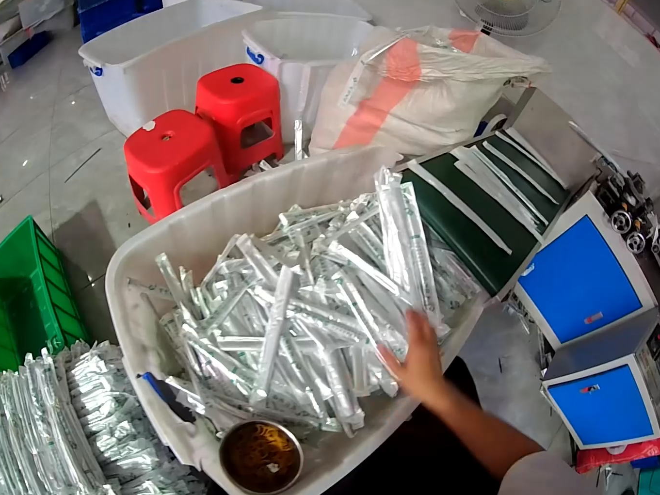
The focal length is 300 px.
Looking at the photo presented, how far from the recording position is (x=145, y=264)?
1.609ft

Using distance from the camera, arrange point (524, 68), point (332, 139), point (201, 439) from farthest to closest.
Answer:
point (332, 139)
point (524, 68)
point (201, 439)

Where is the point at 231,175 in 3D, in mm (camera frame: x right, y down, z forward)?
(-370, -269, 1056)

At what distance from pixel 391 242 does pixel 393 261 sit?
38 millimetres

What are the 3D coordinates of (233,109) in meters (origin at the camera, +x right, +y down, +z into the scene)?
(-0.309, -0.440, 0.843)

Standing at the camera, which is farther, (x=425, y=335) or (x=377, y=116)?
(x=377, y=116)

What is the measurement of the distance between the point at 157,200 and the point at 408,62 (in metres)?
0.733

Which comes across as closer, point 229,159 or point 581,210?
point 581,210

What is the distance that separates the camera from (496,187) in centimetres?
64.7

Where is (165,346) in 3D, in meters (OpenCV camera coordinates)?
(-0.347, 0.205, 0.532)

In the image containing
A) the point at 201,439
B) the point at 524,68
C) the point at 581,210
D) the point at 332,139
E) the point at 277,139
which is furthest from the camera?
the point at 277,139

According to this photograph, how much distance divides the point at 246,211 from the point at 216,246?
10.9 centimetres

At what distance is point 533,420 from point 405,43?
1.303m

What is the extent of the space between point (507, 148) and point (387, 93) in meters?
0.446

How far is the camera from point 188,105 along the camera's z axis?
1.080m

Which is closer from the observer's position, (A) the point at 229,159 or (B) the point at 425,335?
(B) the point at 425,335

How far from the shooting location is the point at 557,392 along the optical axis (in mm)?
710

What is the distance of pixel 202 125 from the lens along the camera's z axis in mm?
776

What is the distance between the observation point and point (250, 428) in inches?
16.93

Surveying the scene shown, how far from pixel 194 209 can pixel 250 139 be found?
0.875 m

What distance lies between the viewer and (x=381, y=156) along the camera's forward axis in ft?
2.382

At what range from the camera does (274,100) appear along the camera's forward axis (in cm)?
93.0

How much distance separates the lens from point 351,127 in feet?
2.787
